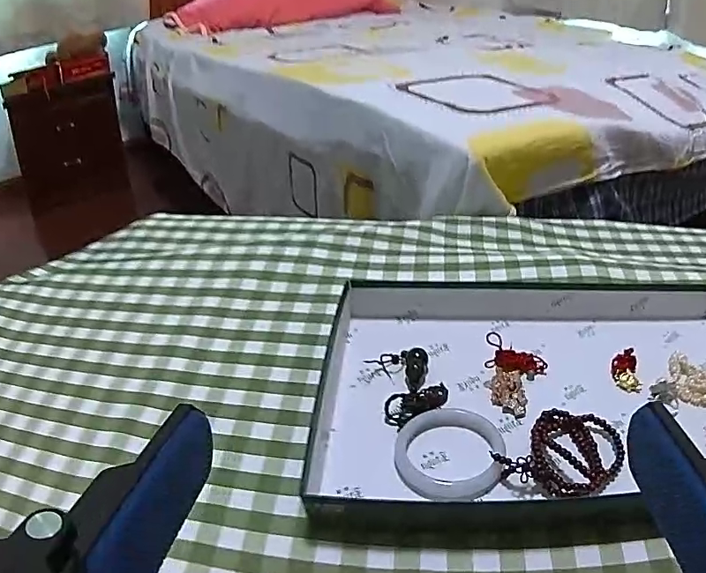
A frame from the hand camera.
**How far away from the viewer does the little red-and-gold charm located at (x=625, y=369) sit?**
about 37.0 cm

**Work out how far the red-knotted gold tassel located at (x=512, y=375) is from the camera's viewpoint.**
about 38.0 cm

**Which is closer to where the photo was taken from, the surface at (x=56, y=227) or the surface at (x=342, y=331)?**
the surface at (x=342, y=331)

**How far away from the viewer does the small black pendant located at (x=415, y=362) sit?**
about 38.7 cm

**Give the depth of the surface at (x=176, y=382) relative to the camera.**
about 40.2 cm

